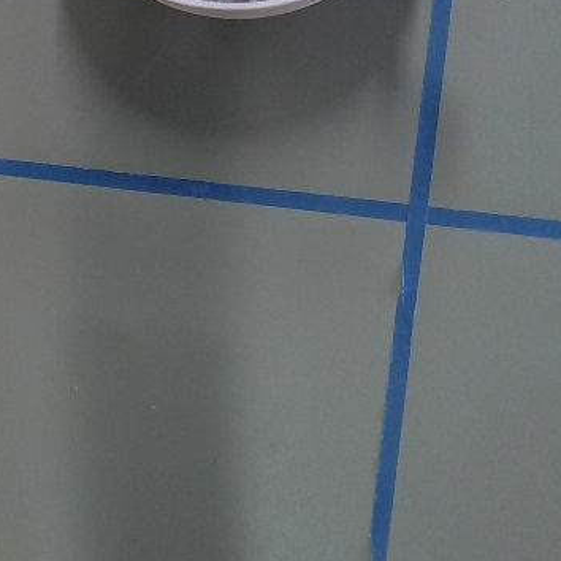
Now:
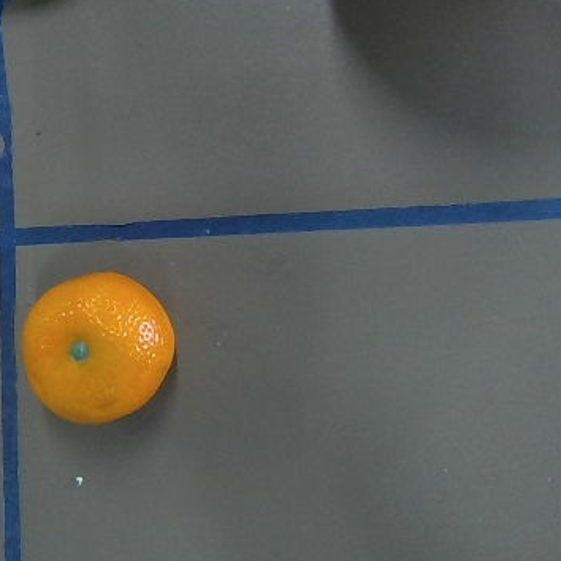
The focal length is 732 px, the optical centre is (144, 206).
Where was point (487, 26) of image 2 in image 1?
[178, 29]
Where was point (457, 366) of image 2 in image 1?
[100, 306]
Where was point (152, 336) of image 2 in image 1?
out of view
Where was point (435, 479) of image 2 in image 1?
[66, 394]
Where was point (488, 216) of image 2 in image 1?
[148, 187]
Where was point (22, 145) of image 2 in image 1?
out of view
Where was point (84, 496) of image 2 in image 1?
out of view
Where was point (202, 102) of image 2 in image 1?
out of view
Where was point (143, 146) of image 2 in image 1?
out of view
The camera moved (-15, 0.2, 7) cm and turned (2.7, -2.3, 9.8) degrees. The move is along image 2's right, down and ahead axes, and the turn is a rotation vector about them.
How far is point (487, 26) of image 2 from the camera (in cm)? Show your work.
In image 1: (178, 29)
Lens distortion: small
With the camera's turn undone = (178, 29) rotated by (-2.7, 2.3, -9.8) degrees = (179, 59)
Shift in x = 179 - 487 = -308 px
Pixels from centre = 179 - 144 = 35 px
Depth = (focal length × move right - pixels from centre × move ahead) / shift = (732 × (-15) - 35 × 7) / (-308) = (-10980 - 245) / (-308) = -11225 / (-308) = 36.4 cm
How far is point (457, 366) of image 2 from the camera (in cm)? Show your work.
In image 1: (100, 306)
Lens distortion: small
With the camera's turn undone = (100, 306) rotated by (-2.7, 2.3, -9.8) degrees = (150, 345)
Shift in x = 150 - 457 = -307 px
Pixels from centre = 150 - 144 = 6 px
Depth = (focal length × move right - pixels from centre × move ahead) / shift = (732 × (-15) - 6 × 7) / (-307) = (-10980 - 42) / (-307) = -11022 / (-307) = 35.9 cm
